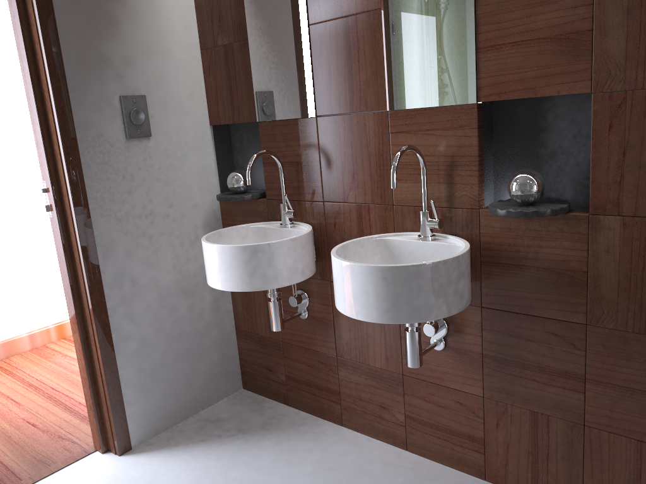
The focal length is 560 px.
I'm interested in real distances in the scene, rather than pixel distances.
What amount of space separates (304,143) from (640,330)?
1.27m

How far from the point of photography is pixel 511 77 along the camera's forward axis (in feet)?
5.15

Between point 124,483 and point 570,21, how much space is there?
83.3 inches

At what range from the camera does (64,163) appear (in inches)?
79.1

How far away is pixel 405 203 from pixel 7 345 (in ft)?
9.02

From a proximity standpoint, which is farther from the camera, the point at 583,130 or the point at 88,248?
the point at 88,248

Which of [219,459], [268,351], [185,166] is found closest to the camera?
[219,459]

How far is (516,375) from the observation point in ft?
5.77

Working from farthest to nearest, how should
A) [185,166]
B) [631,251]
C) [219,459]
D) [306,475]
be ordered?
[185,166] → [219,459] → [306,475] → [631,251]

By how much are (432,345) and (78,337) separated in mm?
1359

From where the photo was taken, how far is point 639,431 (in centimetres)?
155

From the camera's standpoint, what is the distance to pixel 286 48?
2.08 metres

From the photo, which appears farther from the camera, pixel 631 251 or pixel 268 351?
pixel 268 351

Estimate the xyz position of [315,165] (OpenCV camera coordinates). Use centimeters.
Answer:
(-3, -29, 212)

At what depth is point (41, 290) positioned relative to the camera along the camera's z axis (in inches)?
139

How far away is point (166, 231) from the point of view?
235 centimetres

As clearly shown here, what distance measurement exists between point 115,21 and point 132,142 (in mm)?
452

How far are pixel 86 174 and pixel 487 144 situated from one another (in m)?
1.43

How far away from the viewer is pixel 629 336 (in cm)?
151

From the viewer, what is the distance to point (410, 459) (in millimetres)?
2086

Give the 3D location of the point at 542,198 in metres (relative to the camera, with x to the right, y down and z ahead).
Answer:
(0.66, -0.13, 1.67)

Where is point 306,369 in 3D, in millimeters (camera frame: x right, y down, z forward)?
(-72, 550, 2408)

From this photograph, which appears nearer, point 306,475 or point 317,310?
point 306,475
